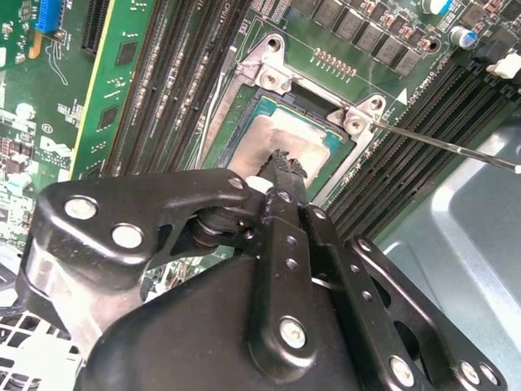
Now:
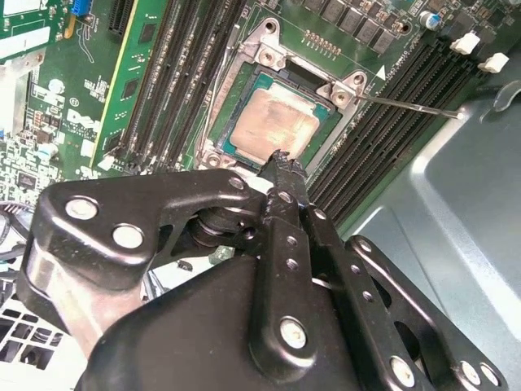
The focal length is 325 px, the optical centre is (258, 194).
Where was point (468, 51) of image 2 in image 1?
[510, 75]
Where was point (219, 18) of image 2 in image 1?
[213, 34]
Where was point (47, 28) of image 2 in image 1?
[3, 49]
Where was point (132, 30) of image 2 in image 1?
[105, 52]
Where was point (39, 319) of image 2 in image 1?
[15, 362]
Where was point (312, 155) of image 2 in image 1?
[320, 187]
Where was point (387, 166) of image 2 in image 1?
[406, 199]
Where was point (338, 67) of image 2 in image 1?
[352, 90]
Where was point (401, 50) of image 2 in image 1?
[427, 72]
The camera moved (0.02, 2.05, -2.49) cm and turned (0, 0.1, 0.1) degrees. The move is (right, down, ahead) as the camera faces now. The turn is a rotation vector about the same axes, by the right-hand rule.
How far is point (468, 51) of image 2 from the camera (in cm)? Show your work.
In image 1: (510, 75)
Lens distortion: small
With the camera's turn undone = (510, 75) rotated by (0, -0.1, -0.1) degrees = (509, 75)
Disparity in x = 509 − 468 = 41 px
Pixels from centre = 509 − 258 = 251 px
Depth = (focal length × move right − pixels from centre × move ahead) ÷ disparity = (325 × 0.02 − 251 × (-2.49)) ÷ 41 = (6.5 − (-624.99)) ÷ 41 = 631.49 ÷ 41 = 15.4 cm
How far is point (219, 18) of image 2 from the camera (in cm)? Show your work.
In image 1: (213, 34)
Lens distortion: small
With the camera's turn undone = (213, 34) rotated by (0, -0.1, -0.1) degrees = (212, 34)
Disparity in y = 34 − 18 = 16 px
Pixels from centre = 34 − 194 = -160 px
Depth = (focal length × move down − pixels from centre × move ahead) ÷ disparity = (325 × 2.05 − (-160) × (-2.49)) ÷ 16 = (666.25 − 398.4) ÷ 16 = 267.85 ÷ 16 = 16.7 cm
